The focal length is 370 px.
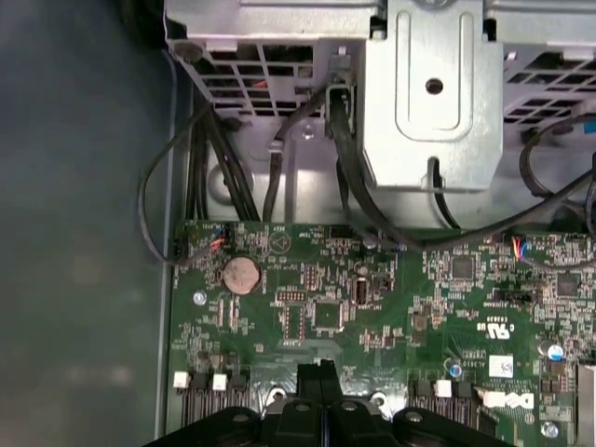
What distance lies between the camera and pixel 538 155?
0.726ft

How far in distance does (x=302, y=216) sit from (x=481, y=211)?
0.107 meters

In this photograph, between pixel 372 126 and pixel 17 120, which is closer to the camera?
pixel 17 120

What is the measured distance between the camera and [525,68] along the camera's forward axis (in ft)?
0.482

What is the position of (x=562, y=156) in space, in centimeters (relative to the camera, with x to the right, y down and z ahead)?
(16.1, -4.3, 22.1)

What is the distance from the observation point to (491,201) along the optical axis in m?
0.219

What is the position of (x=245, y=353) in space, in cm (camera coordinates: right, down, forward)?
(-2.8, 7.1, 20.6)

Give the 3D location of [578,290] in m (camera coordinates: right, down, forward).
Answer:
(0.156, 0.035, 0.202)

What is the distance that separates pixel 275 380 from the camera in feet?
0.672

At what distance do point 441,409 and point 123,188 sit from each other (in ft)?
0.627

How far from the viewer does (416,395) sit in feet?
0.629

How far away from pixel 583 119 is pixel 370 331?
0.158 m

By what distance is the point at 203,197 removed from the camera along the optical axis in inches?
8.88

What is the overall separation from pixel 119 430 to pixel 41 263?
0.095 m

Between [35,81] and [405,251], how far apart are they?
0.178 metres

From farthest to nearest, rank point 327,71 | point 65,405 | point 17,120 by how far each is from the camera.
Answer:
point 327,71, point 65,405, point 17,120

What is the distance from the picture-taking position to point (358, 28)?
131 millimetres

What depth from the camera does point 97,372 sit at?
0.140m

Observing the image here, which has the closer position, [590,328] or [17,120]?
[17,120]

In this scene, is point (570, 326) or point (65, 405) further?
point (570, 326)

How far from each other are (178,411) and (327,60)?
0.634ft

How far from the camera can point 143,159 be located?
0.572 ft

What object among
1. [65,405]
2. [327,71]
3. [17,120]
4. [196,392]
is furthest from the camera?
[196,392]
